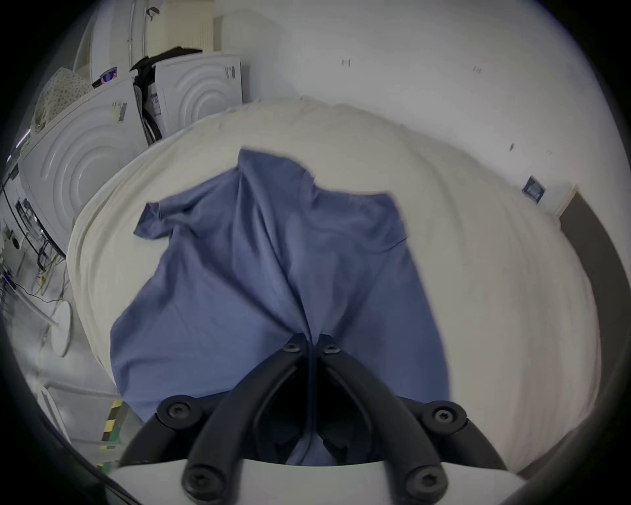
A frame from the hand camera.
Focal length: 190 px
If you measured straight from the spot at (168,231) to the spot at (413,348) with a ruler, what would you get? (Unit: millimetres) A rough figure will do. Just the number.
295
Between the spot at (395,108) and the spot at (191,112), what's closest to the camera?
spot at (191,112)
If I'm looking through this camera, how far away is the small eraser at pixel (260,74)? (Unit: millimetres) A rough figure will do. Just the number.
no small eraser in view
